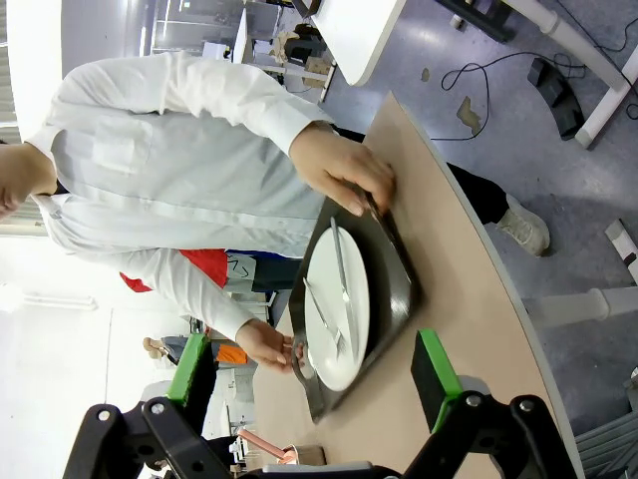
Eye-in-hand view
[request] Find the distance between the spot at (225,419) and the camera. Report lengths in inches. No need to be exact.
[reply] It's 179 in away.
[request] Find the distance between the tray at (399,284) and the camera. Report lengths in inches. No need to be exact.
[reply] It's 16 in away.
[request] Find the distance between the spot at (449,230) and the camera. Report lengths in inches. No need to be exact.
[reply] It's 14 in away.
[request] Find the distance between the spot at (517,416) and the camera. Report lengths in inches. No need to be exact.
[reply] It's 3 in away.
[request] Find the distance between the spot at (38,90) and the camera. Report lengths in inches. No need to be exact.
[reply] It's 90 in away.
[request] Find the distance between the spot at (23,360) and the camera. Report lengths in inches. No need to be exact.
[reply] It's 151 in away.
